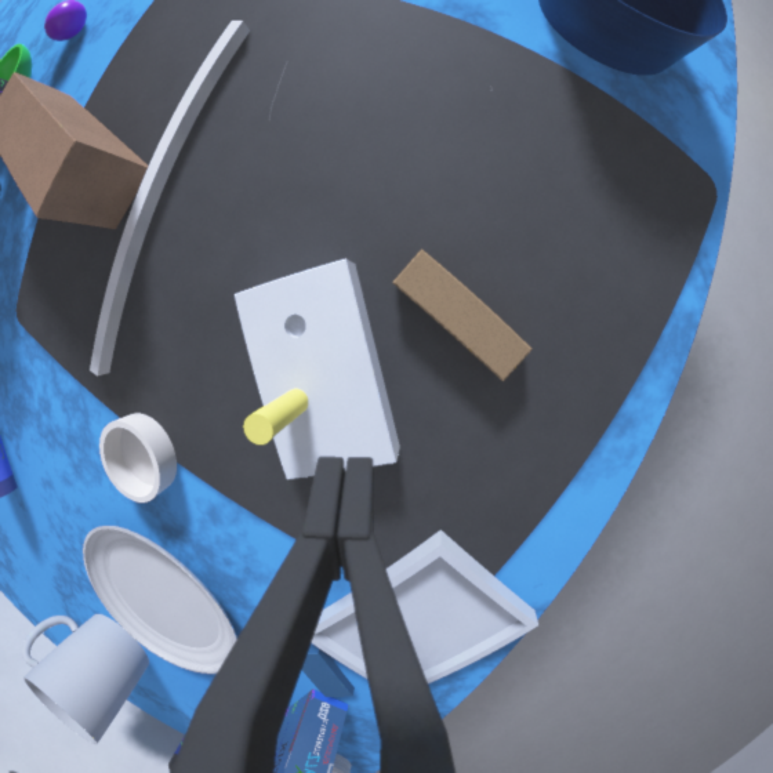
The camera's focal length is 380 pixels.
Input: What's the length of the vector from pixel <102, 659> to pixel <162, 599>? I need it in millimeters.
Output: 127
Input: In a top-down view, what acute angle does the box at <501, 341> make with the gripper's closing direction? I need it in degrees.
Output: 40
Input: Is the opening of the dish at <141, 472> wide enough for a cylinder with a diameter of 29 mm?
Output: Yes
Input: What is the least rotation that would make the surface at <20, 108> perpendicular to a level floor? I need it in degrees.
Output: 90
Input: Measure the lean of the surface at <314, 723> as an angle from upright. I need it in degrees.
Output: 0
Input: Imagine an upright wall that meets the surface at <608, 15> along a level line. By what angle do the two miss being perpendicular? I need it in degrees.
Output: 84
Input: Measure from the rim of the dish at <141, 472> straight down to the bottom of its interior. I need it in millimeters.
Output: 17
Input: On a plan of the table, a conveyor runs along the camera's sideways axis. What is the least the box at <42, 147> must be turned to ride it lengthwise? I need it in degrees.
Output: 42
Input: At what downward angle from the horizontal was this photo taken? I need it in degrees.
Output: 76
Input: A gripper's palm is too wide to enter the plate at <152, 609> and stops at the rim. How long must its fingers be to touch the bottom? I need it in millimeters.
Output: 13
